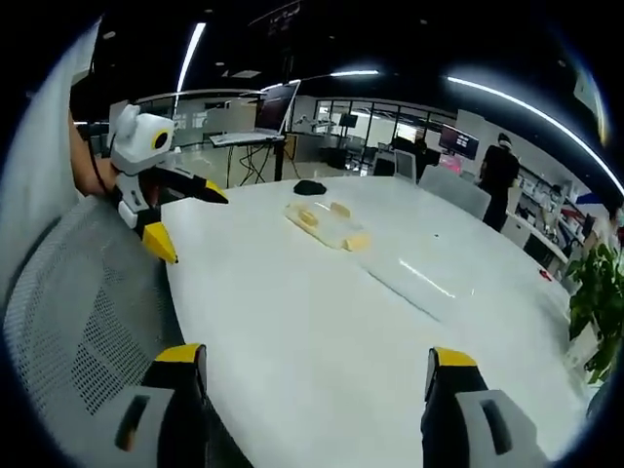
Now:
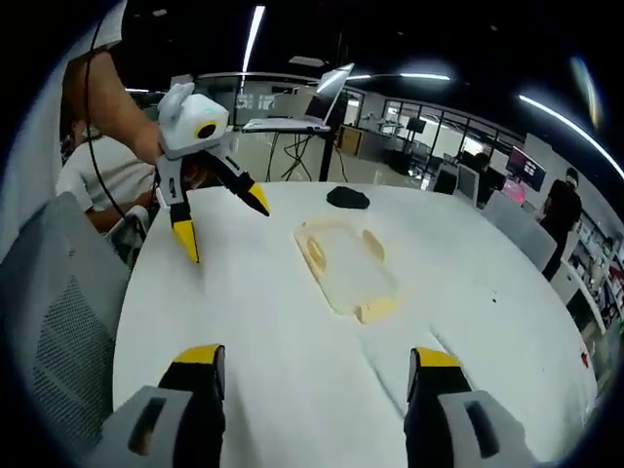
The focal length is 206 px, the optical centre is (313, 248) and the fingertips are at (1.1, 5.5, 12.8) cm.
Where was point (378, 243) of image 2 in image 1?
[344, 208]
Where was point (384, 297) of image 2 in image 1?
[358, 236]
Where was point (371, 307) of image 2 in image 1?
[353, 239]
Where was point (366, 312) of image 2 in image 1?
[350, 243]
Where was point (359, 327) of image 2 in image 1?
[348, 254]
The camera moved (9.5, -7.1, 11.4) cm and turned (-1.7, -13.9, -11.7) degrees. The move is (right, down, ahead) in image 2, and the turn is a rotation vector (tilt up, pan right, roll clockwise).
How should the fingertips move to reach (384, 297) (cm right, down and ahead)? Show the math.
In image 1: (358, 236)
Lens distortion: small
With the camera's turn undone = (358, 236) rotated by (1.7, 13.9, 11.7) degrees = (417, 244)
Disparity in y = 244 - 297 = -53 px
Pixels from centre = 244 - 248 = -4 px
Depth = (focal length * move down - pixels from centre * move ahead) / disparity = (206 * (-7.1) - (-4) * 11.4) / (-53) = (-1462.6 - (-45.6)) / (-53) = -1417 / (-53) = 26.7 cm
Right of the camera ≈ 9.8 cm
Down from the camera ≈ 6.7 cm
From the fingertips = (right, down, depth) - fingertips = (9.8, 6.7, 26.7) - (1.1, 5.5, 12.8) = (8.7, 1.2, 13.9) cm
Between the fingers? no
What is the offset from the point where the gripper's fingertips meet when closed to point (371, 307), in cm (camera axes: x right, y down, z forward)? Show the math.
In image 1: (353, 239)
Lens distortion: small
With the camera's turn undone = (353, 239) rotated by (1.7, 13.9, 11.7) degrees = (410, 246)
Disparity in y = 246 - 307 = -61 px
Pixels from centre = 246 - 248 = -2 px
Depth = (focal length * move down - pixels from centre * move ahead) / disparity = (206 * (-7.1) - (-2) * 11.4) / (-61) = (-1462.6 - (-22.8)) / (-61) = -1439.8 / (-61) = 23.6 cm
Right of the camera ≈ 7.2 cm
Down from the camera ≈ 7.2 cm
From the fingertips = (right, down, depth) - fingertips = (7.2, 7.2, 23.6) - (1.1, 5.5, 12.8) = (6.1, 1.7, 10.8) cm
Between the fingers? no
